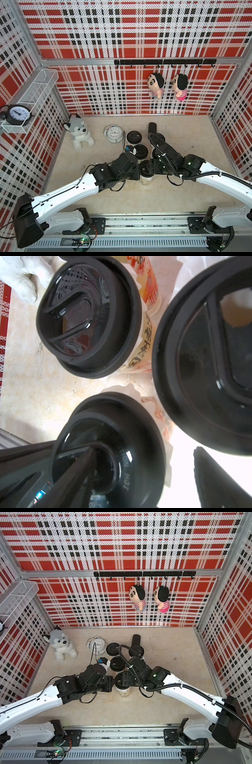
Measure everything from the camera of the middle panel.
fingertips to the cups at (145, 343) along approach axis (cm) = 7.1
